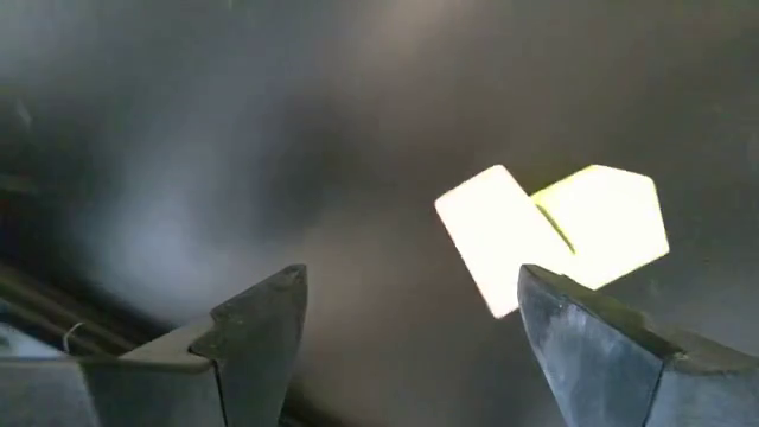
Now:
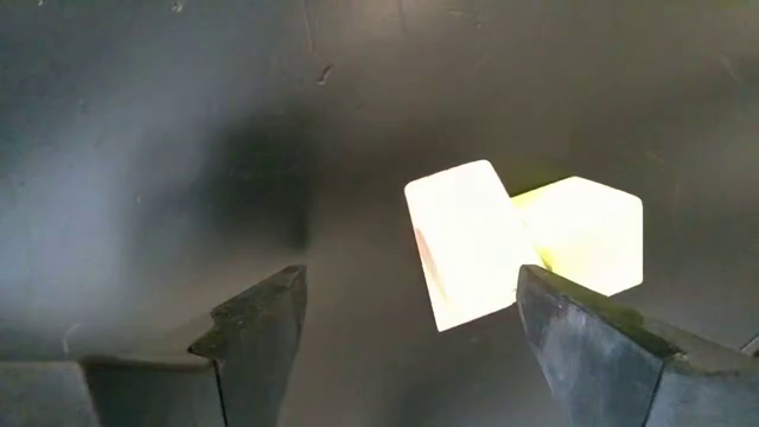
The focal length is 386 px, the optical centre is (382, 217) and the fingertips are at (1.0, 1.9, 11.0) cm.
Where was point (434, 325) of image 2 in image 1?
[490, 312]
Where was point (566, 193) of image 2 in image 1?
[584, 184]
